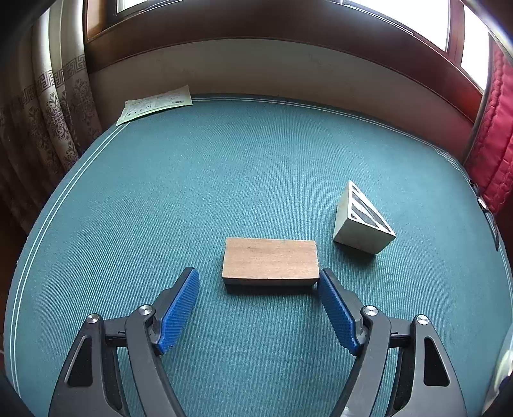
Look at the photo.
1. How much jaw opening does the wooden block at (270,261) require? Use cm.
Approximately 3.0 cm.
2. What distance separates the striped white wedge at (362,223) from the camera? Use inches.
Approximately 4.7 in.
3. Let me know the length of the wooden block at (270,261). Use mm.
Approximately 59 mm.
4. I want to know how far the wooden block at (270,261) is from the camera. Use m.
Approximately 0.117 m.
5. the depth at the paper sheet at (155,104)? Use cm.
Approximately 28.6 cm.
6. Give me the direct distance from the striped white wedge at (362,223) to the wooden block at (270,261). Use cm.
Approximately 6.6 cm.
